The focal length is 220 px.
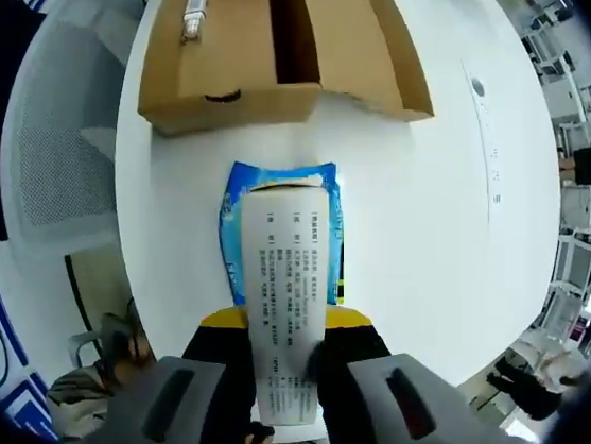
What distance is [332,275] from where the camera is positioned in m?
0.220

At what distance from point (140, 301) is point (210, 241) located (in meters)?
0.143

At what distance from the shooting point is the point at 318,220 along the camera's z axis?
0.074m

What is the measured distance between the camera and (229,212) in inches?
8.21

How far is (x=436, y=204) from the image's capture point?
0.265m

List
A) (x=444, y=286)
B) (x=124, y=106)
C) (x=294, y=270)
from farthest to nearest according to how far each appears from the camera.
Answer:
(x=444, y=286) > (x=124, y=106) > (x=294, y=270)

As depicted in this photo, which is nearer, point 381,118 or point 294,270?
point 294,270

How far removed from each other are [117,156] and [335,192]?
27.3cm

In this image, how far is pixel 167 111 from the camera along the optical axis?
0.148 metres

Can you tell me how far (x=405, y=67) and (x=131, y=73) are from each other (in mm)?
379

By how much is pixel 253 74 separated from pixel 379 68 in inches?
6.07

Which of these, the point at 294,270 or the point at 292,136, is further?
the point at 292,136

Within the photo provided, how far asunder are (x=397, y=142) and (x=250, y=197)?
24.6cm

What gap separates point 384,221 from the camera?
0.846 ft

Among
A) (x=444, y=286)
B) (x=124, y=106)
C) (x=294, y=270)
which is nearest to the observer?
(x=294, y=270)

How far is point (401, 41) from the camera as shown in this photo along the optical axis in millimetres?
201

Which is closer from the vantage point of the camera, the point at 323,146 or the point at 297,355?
the point at 297,355

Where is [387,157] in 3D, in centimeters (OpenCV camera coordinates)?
(11.4, -7.7, 25.0)

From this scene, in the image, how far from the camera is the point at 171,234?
23.2 cm

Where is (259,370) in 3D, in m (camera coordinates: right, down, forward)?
(-0.014, 0.060, 0.075)

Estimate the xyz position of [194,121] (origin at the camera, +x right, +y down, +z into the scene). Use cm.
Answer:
(-9.8, -9.7, 18.7)

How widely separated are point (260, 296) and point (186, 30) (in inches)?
12.52

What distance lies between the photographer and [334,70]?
154mm
